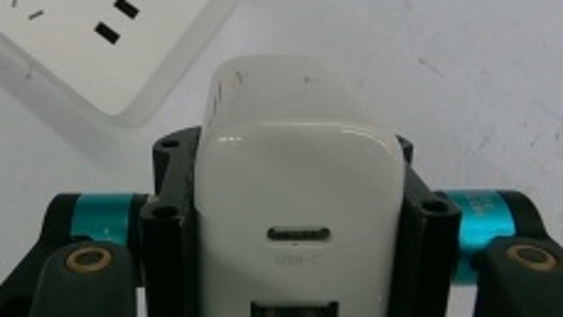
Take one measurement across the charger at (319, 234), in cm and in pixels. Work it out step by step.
Physical size ≈ 2.9 cm
Edges: (200, 234), (394, 234)
Apparent size = 394 − 200 = 194 px
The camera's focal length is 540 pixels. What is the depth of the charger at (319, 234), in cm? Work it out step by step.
Depth = focal length × physical size / apparent size = 540 × 2.9 / 194 = 8.1 cm
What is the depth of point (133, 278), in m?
0.068
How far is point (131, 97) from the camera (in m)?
0.231
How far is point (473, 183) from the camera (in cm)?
23.2
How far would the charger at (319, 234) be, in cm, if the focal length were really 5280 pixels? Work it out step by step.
Depth = focal length × physical size / apparent size = 5280 × 2.9 / 194 = 78.9 cm
